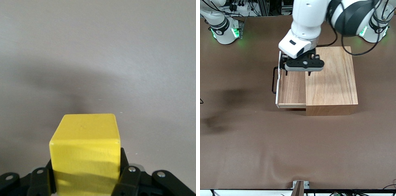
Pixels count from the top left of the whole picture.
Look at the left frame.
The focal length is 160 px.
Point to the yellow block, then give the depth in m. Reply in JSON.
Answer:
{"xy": [85, 151], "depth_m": 0.116}

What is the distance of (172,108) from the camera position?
0.875 ft

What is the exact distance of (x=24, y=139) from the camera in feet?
0.922

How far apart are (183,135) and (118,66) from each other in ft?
0.546

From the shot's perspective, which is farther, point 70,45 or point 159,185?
point 70,45

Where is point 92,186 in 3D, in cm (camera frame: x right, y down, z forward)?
(-0.5, 6.9, 12.3)

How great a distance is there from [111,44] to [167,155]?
0.215 meters

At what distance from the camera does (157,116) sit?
26.9 centimetres

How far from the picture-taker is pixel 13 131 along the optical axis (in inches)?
11.01

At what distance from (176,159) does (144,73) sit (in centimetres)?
16.5

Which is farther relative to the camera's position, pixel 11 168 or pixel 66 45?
pixel 11 168

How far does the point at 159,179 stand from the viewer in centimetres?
10.3

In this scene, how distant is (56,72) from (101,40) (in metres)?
0.089

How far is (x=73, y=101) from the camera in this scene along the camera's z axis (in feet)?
0.884

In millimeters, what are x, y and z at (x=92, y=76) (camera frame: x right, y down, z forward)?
(-8, -35, 263)

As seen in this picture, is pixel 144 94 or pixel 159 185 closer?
pixel 159 185

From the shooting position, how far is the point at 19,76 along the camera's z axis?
266 millimetres

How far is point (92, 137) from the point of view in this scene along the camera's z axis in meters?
0.120
